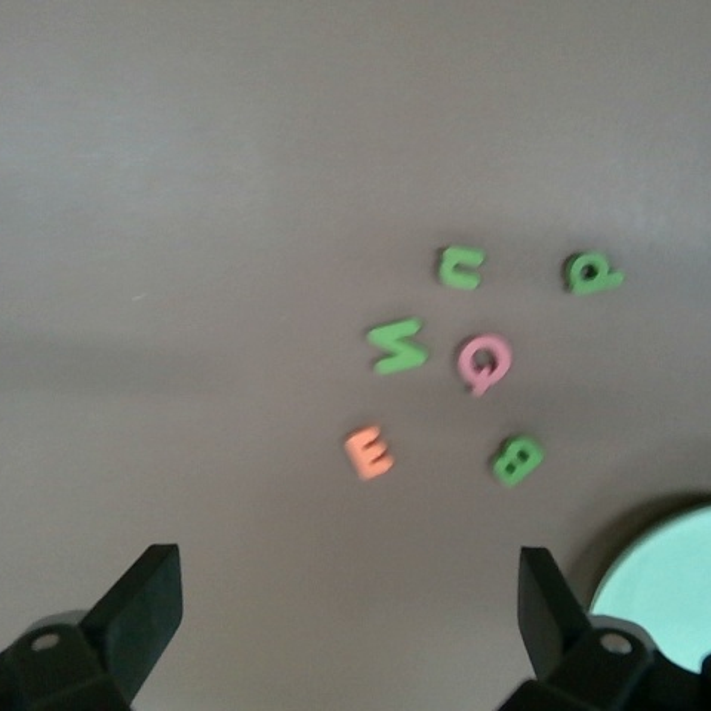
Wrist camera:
Along the gripper's forward direction, how far do the fingertips have left to the orange letter?
approx. 0.215 meters
If the jaws kept going straight ahead, would they pass within 0.03 meters of the orange letter?
yes
